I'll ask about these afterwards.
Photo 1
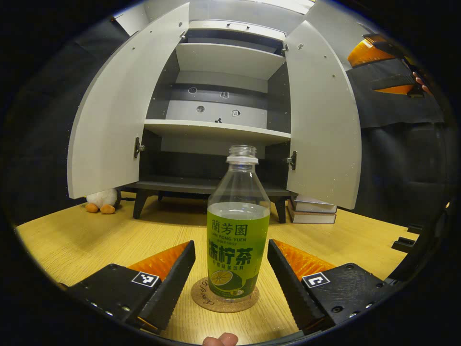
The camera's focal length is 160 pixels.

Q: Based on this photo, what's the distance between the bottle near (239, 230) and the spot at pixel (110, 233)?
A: 33.7 cm.
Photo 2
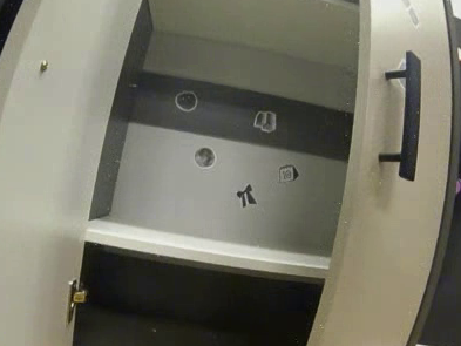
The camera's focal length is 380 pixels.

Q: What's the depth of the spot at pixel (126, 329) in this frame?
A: 51.5 cm.
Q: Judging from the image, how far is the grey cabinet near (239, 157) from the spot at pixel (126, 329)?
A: 40.8 cm.
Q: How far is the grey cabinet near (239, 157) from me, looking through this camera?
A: 71.5 cm.
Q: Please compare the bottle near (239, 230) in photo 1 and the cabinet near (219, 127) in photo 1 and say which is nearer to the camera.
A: The bottle.
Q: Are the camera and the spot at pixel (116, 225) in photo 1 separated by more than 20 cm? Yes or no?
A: Yes.
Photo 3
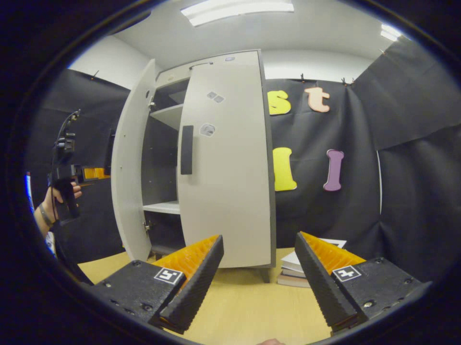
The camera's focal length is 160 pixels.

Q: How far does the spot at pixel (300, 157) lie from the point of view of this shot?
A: 85.5 cm.
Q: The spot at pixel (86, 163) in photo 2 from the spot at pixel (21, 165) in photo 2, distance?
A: 15.2 cm.
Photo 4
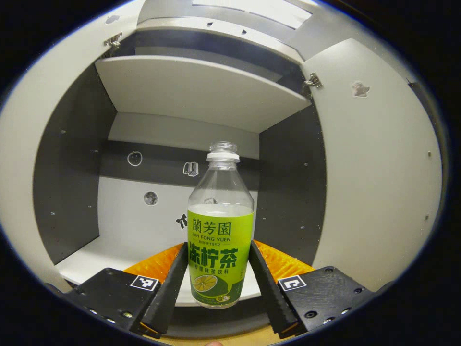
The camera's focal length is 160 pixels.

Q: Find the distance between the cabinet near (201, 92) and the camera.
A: 29.2 cm.
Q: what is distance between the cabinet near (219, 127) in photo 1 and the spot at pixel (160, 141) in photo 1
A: 28.9 cm.
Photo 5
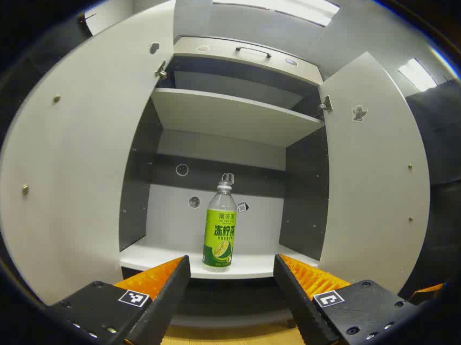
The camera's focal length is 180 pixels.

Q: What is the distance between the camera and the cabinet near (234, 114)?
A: 45.1 cm.
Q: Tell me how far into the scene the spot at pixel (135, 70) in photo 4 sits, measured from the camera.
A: 19.2 cm.
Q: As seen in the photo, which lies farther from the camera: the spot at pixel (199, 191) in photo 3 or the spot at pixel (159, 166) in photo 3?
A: The spot at pixel (159, 166) in photo 3.
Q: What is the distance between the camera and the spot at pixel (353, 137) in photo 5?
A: 29.6 cm.
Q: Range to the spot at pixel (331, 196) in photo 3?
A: 79.0 cm.
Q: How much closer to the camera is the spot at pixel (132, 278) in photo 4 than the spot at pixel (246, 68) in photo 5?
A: 35.8 cm.
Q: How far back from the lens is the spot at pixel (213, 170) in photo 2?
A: 71.0 cm.
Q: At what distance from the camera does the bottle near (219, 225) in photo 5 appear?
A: 30.2 cm.
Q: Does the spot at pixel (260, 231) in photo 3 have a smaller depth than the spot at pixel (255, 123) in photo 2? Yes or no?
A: Yes.
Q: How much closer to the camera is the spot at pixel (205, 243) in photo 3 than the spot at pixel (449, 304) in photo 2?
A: 87.0 cm.
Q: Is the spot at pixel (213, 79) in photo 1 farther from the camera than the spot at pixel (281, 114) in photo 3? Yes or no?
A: No.
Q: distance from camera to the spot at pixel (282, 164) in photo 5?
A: 62.0 cm.
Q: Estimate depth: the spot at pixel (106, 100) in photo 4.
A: 24.1 cm.
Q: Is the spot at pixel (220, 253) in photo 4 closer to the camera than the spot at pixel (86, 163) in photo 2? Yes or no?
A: Yes.
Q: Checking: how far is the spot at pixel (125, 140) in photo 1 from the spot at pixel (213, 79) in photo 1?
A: 59.5 cm.
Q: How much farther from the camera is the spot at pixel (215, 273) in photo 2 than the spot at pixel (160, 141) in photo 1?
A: 10.1 cm.
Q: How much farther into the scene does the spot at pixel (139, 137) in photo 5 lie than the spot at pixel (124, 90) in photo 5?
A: 14.7 cm.
